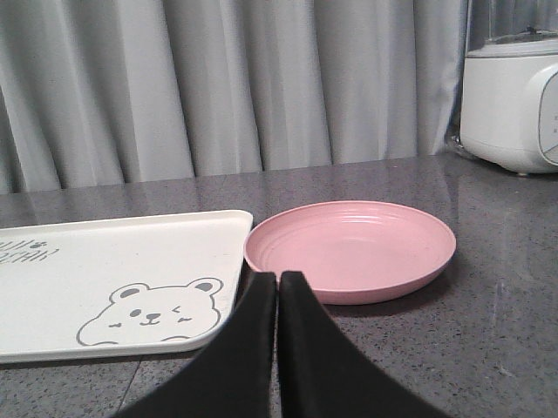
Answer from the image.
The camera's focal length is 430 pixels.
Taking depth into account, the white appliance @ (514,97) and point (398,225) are 273mm apart.
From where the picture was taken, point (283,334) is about 95mm away.
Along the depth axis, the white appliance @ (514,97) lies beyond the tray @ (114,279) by 144mm.
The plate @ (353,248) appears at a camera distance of 443mm.
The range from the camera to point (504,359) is 286mm.
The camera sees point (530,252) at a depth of 418mm.
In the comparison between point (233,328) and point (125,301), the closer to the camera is point (233,328).
